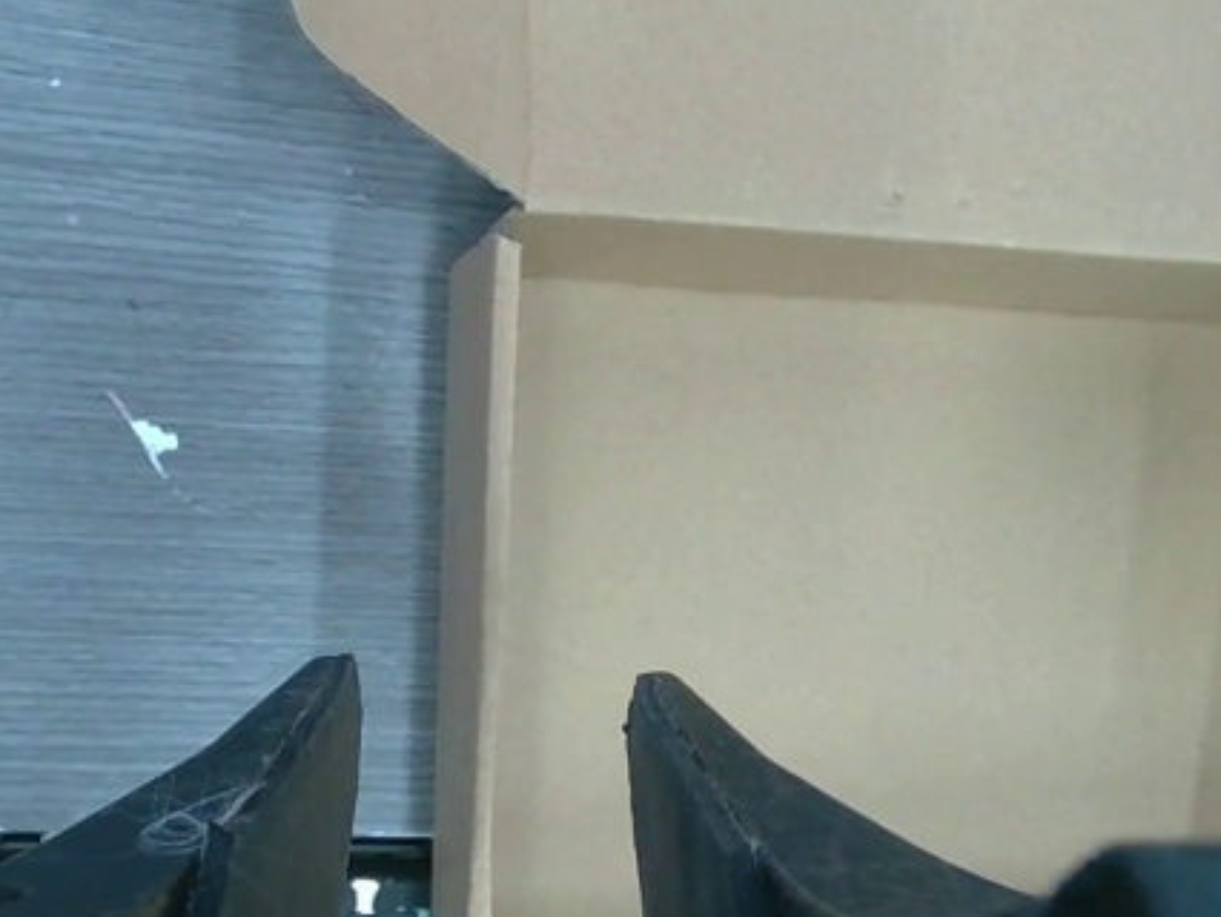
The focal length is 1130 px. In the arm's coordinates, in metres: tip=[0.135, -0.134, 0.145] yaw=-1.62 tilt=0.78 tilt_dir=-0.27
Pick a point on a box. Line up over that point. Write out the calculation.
Box: at (953, 190)
Spot straight below the gripper: (370, 549)
Gap right in the picture ≈ 0.118 m
Gap up in the picture ≈ 0.084 m
Picture right, in the arm's axes = (cos(yaw), sin(yaw)) = (cos(-1.62), sin(-1.62)) = (-0.049, -0.999)
Picture up, in the arm's axes = (-sin(yaw), cos(yaw)) = (0.999, -0.049)
Move = gap right · picture right + gap up · picture up = 0.118 · (-0.049, -0.999) + 0.084 · (0.999, -0.049) = (0.078, -0.122) m
Goal = tip + move = (0.135, -0.134) + (0.078, -0.122) = (0.213, -0.256) m
Length of the move = √(0.078² + (-0.122)²) = 0.145 m
Lined up already (within 0.02 m)? 0.145 ≥ 0.02, so no
